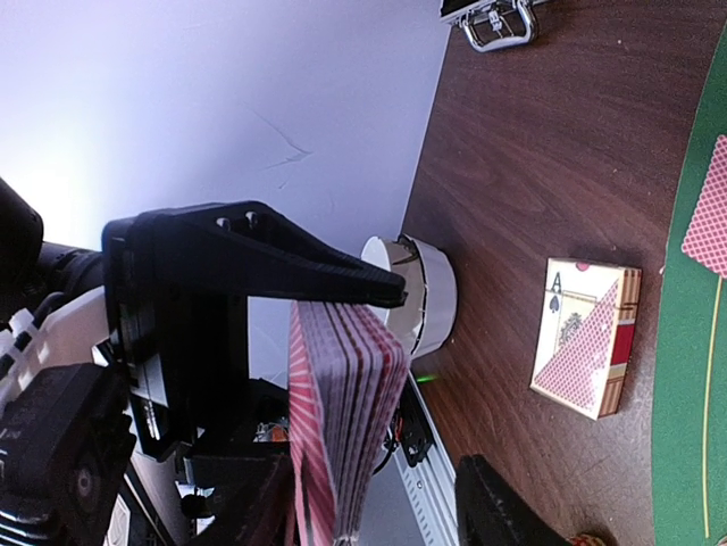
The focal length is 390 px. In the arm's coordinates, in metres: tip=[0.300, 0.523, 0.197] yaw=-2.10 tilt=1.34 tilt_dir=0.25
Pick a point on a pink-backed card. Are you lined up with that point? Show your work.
Pink-backed card: at (705, 241)
Where the gripper would land if lowered straight down: (375, 476)
Offset right in the image ≈ 0.030 m
Offset up in the image ≈ 0.077 m
Image right, in the arm's axes = (cos(yaw), sin(yaw)) = (cos(-2.10), sin(-2.10)) = (-0.505, -0.863)
Image up, in the arm's axes = (-sin(yaw), cos(yaw)) = (0.863, -0.505)
Move = offset right × image right + offset up × image up = 0.030 × (-0.505, -0.863) + 0.077 × (0.863, -0.505) = (0.051, -0.065) m
New position = tip + move = (0.300, 0.523) + (0.051, -0.065) = (0.351, 0.458) m
Length of the move = √(0.051² + (-0.065)²) = 0.083 m
Lined up (within 0.02 m)? 0.083 ≥ 0.02, so no
